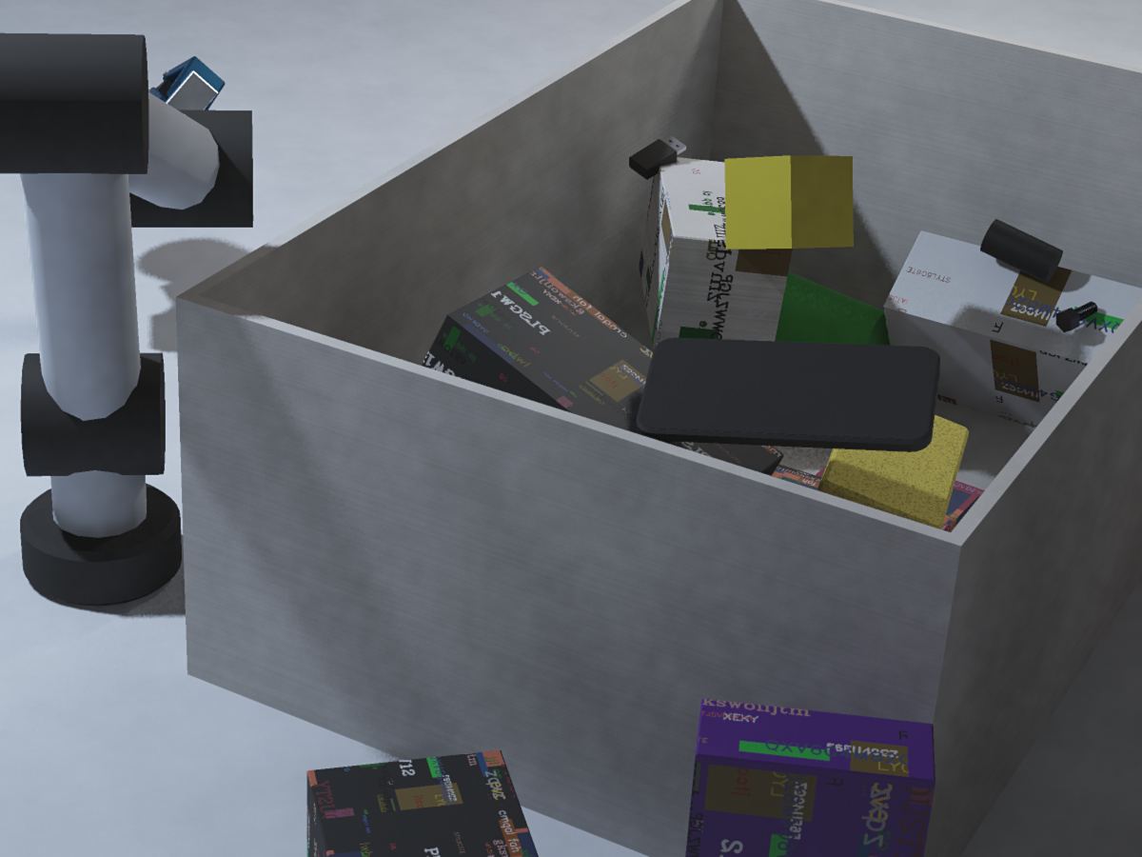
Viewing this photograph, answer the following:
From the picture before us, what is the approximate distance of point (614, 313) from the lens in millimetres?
1582

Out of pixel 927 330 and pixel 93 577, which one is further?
pixel 927 330

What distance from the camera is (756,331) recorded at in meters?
1.40

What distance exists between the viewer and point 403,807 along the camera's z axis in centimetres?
105.0

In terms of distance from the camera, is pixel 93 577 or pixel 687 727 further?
pixel 93 577

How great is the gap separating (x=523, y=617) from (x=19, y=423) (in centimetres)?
48.3

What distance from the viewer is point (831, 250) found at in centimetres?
163.5

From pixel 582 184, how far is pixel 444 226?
17.0 cm

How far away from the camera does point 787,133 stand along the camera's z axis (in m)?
1.61

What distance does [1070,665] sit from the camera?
49.40 inches

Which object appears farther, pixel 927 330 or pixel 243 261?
pixel 927 330

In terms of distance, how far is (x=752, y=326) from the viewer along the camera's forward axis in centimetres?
140.0

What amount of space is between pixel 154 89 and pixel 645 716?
24.40 inches

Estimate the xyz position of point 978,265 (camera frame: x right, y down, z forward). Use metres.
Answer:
(0.256, -0.102, 1.483)

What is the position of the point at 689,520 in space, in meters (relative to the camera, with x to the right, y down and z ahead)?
(0.052, 0.040, 1.036)

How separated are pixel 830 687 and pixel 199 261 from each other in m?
0.78

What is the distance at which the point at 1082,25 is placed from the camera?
7.267ft
